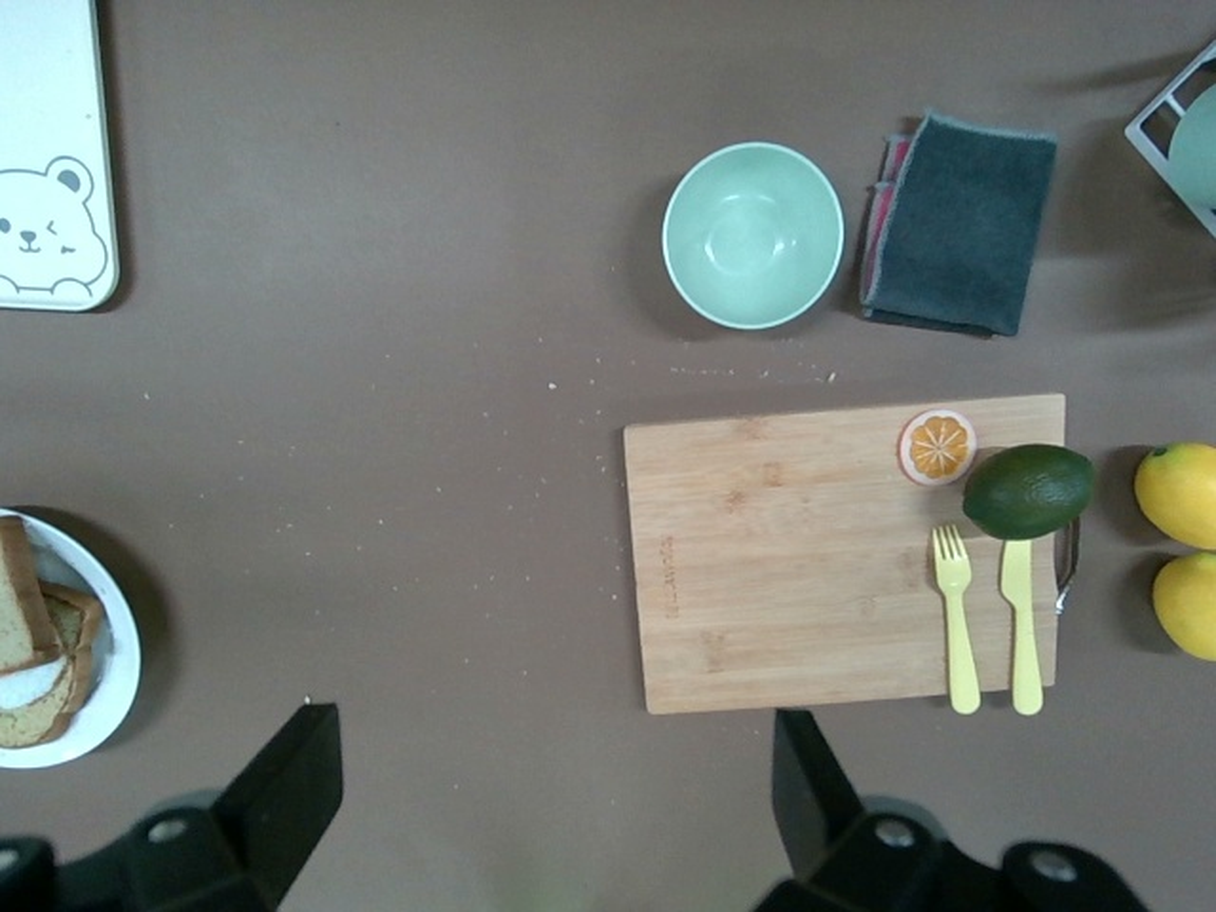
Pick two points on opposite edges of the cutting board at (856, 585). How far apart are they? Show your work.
True span ≈ 23.3 cm
Edges: (843, 411), (865, 699)
Apparent span = √((865 − 843)² + (699 − 411)²) = 289 px
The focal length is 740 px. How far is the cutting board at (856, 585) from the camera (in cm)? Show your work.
Depth = focal length × true span / apparent span = 740 × 23.3 / 289 = 59.7 cm
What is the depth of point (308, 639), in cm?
60.8
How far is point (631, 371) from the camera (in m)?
0.56
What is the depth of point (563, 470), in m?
0.57
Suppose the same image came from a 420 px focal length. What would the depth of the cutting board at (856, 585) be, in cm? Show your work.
Depth = focal length × true span / apparent span = 420 × 23.3 / 289 = 33.9 cm
